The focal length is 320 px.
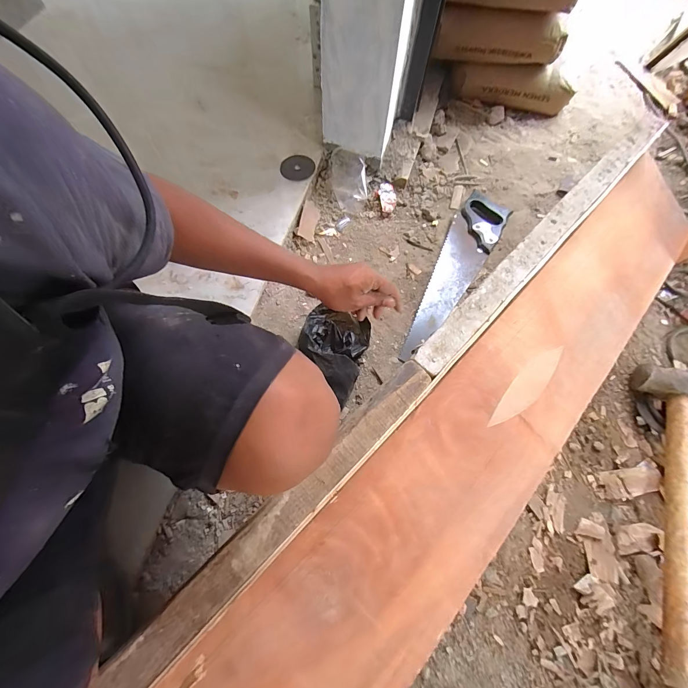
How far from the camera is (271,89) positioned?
106.9 centimetres

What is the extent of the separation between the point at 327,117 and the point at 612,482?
0.996 m

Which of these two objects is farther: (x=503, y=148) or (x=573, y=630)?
(x=503, y=148)

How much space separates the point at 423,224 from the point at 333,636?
2.749 feet

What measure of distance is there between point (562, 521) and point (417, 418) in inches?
13.87

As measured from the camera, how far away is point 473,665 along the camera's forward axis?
0.504 meters

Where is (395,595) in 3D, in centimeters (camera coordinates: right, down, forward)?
(7.1, 34.6, 44.7)

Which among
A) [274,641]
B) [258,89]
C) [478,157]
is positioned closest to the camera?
[274,641]

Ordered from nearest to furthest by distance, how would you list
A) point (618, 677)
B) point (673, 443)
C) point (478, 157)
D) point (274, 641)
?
point (274, 641) → point (618, 677) → point (673, 443) → point (478, 157)

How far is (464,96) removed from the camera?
1.036 meters

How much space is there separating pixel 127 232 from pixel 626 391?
34.56 inches

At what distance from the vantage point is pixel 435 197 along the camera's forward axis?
889 mm

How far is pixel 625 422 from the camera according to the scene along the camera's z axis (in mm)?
662

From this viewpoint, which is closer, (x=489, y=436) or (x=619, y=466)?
(x=489, y=436)

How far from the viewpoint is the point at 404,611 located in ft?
1.450

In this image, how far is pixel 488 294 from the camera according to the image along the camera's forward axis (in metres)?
0.539

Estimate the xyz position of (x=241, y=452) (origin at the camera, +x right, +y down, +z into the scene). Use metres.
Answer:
(-0.073, 0.078, 0.233)

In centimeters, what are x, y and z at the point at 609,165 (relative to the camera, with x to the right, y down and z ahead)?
(56.0, -37.8, 68.5)

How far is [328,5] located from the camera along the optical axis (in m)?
0.618

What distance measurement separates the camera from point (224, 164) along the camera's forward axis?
78.3 cm

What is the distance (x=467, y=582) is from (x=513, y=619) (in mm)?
146

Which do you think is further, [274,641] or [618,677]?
[618,677]

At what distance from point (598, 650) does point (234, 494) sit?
638 millimetres
